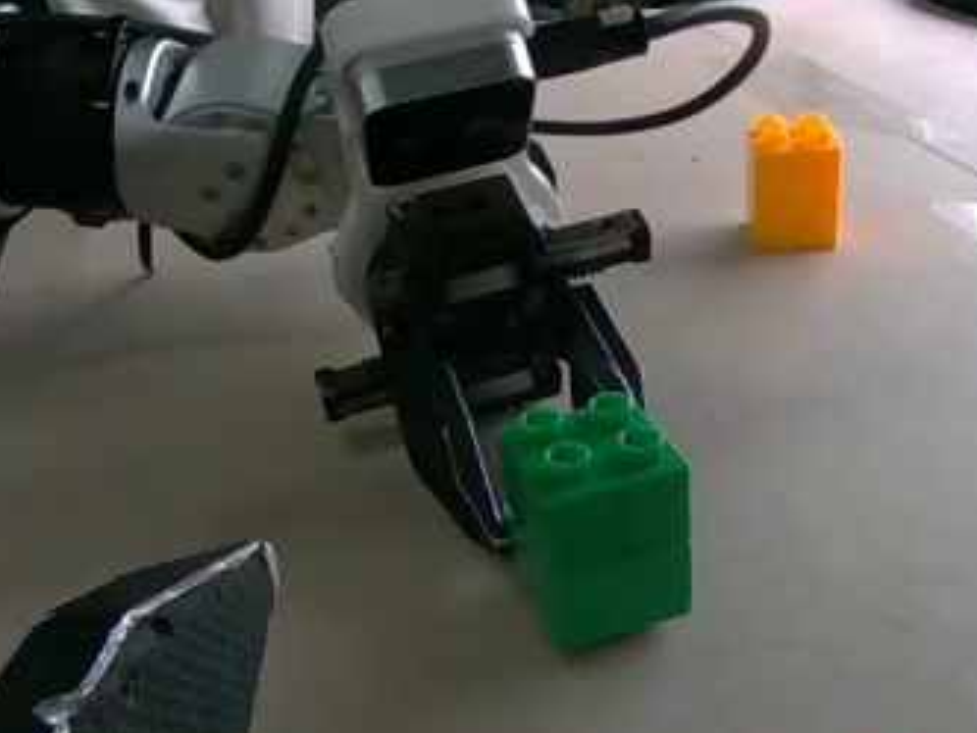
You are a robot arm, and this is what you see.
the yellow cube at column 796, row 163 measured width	3 cm
